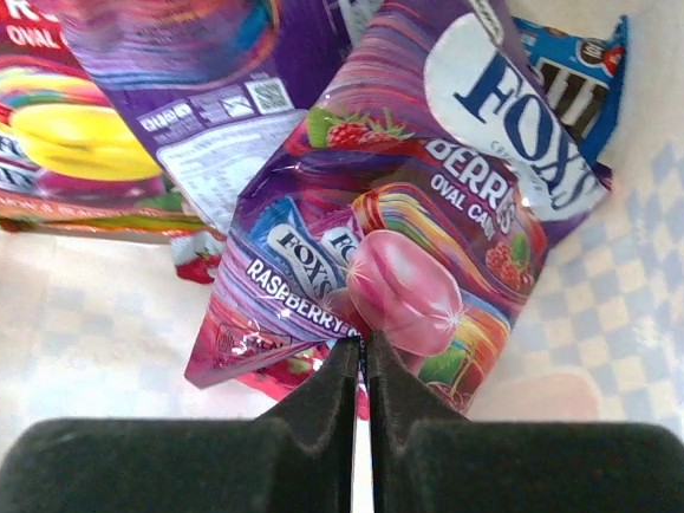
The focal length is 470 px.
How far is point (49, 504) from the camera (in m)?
0.031
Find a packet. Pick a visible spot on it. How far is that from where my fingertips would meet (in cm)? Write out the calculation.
Where the fingertips would meet: at (364, 339), depth ≈ 15.0 cm
Packet: at (461, 221), depth ≈ 15.0 cm
Forward = object depth − fingertip depth = 15.0 − 15.0 = 0.0 cm
Right of the fingertips ≈ 3.1 cm
Down from the fingertips ≈ -3.8 cm
Distance = √(forward² + right² + down²) = √(0.0² + 3.1² + (-3.8)²) = 4.9 cm
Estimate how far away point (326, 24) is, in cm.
12.9
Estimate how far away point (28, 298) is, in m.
0.221
